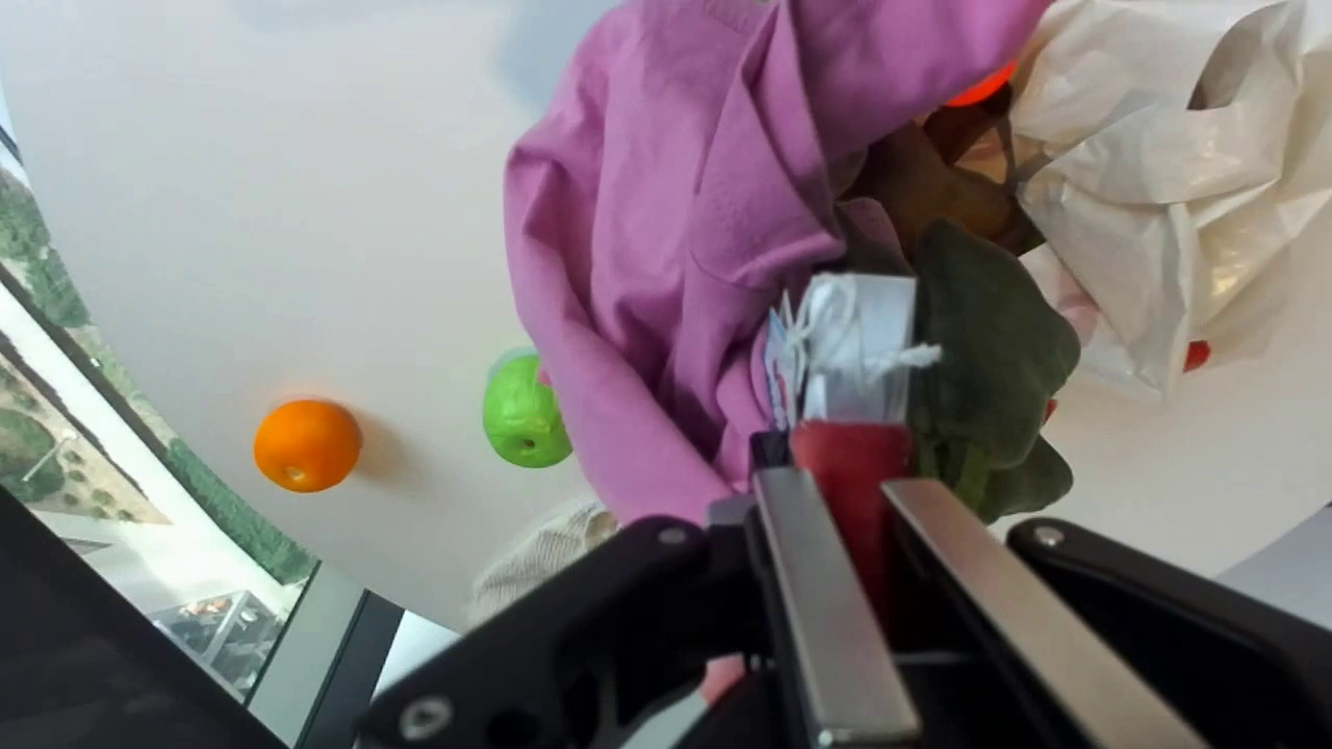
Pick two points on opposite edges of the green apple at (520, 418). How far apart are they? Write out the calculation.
Actual size ≈ 8.2 cm
Edge pixels: (501, 359), (537, 467)
Apparent size = √((537 - 501)² + (467 - 359)²) = 114 px
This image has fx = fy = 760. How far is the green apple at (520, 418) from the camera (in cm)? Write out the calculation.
Depth = focal length · actual size / apparent size = 760 · 8.2 / 114 = 54.7 cm
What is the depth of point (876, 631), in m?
0.089
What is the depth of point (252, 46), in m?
0.445
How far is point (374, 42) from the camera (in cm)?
43.9
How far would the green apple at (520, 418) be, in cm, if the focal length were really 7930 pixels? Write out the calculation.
Depth = focal length · actual size / apparent size = 7930 · 8.2 / 114 = 570.4 cm
